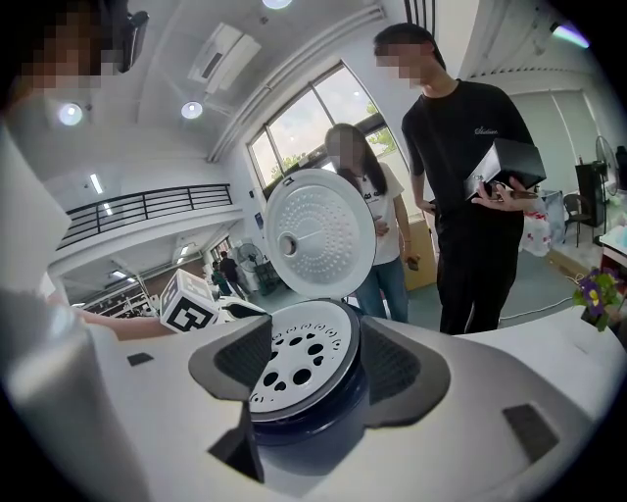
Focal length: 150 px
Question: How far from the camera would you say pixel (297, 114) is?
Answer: 2.917 m

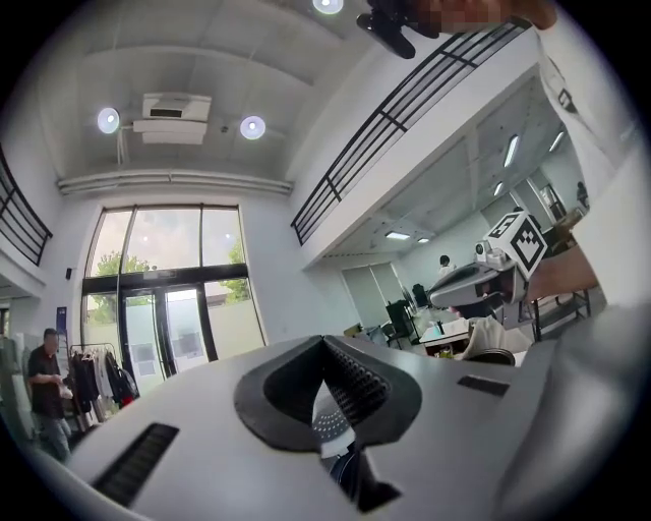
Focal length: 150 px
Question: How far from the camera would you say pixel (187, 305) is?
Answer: 2.164 m

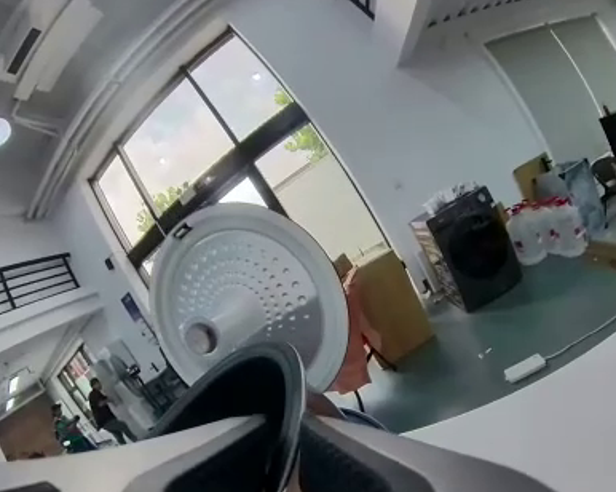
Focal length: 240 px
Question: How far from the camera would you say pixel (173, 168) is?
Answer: 3.289 m

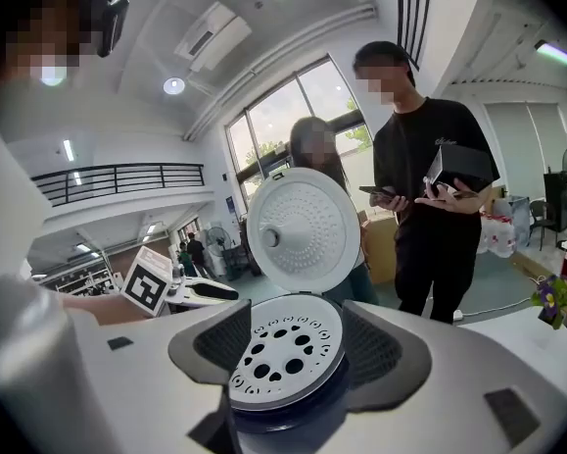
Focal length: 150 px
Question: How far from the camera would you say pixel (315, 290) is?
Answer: 0.283 m

